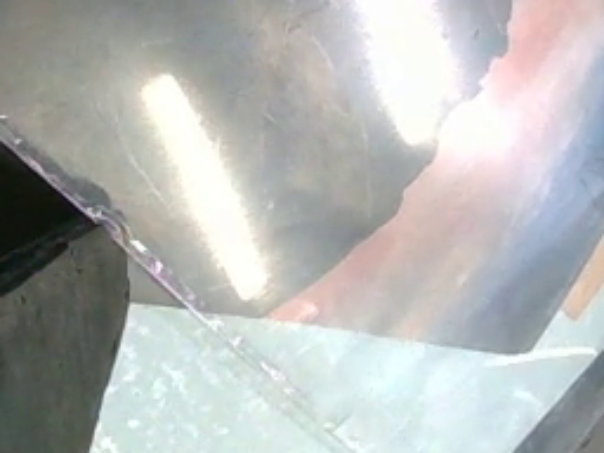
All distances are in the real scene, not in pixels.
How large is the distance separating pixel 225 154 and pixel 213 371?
0.049 meters

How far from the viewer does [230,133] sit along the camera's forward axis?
158 mm

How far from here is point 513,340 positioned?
278 millimetres

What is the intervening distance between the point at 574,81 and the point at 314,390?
88 millimetres

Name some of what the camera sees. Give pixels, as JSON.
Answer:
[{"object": "clear sheet", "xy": [331, 381]}]

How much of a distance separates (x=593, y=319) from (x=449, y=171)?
0.127m

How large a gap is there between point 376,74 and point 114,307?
58 millimetres

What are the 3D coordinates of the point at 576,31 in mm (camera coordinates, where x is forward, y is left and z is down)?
(212, -60, -42)

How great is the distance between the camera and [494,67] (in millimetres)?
197

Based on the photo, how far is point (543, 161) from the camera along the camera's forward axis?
234 mm

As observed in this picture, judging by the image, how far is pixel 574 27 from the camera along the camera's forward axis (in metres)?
0.210

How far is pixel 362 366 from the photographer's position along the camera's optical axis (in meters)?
0.230

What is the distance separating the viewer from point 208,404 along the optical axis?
197mm

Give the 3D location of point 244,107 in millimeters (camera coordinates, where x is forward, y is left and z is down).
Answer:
(157, 9, -19)

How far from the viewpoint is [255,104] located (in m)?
0.158
